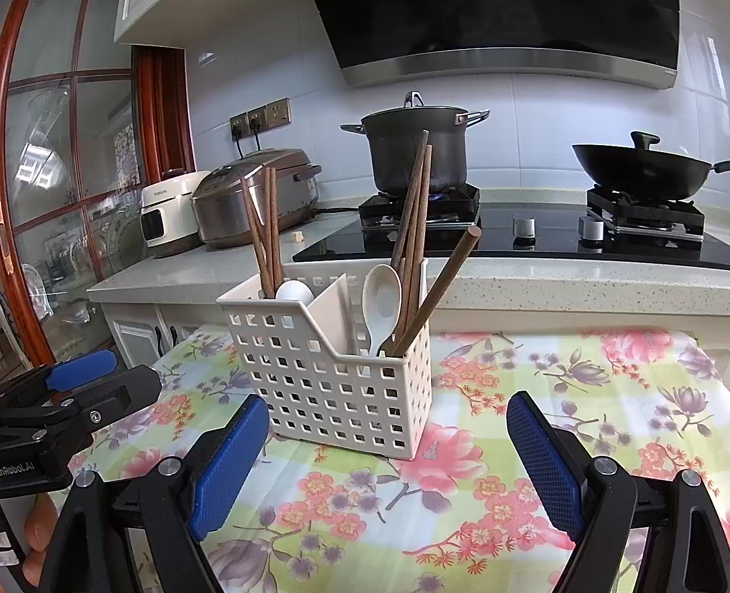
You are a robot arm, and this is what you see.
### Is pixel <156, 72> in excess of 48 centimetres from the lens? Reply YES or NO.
YES.

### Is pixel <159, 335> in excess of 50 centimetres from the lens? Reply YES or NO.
YES.

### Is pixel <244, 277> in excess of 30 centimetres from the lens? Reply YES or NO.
YES.

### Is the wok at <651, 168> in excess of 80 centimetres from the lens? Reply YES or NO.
NO.

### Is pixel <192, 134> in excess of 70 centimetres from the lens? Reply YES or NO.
YES.

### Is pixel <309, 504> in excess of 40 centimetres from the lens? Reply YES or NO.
NO.

